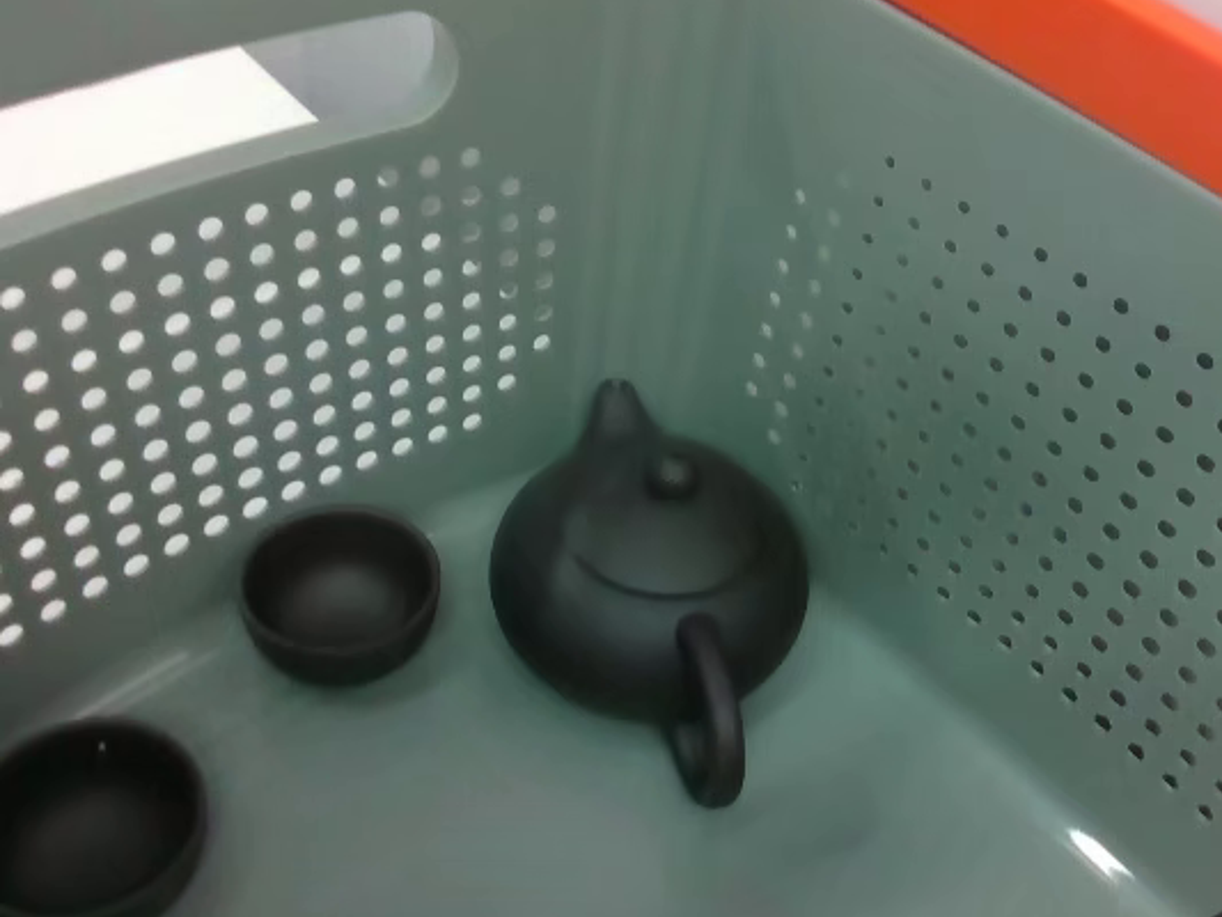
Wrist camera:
1. Estimate the camera's range to the black teapot. Use a full sentence.
By my estimate, the black teapot is 338 millimetres from the camera.
2. Planning a pinch grasp: is the black teapot narrower than the 200 millimetres finger gap? (Y/N)
Y
